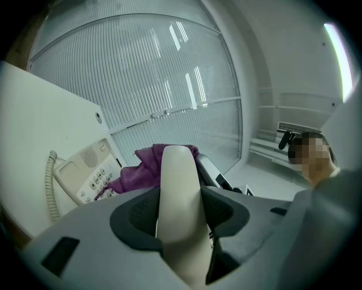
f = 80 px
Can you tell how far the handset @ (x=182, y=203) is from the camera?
~0.076 metres.
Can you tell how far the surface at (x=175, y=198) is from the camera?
~0.079 metres.
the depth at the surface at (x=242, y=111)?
~1.139 metres.
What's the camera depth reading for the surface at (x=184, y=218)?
~0.066 metres.
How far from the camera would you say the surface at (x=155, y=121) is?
~0.630 metres.
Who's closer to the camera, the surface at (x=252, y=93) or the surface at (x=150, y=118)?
The surface at (x=150, y=118).
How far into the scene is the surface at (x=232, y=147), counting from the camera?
~1.257 metres.
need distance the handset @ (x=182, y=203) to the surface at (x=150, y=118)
~0.598 metres.
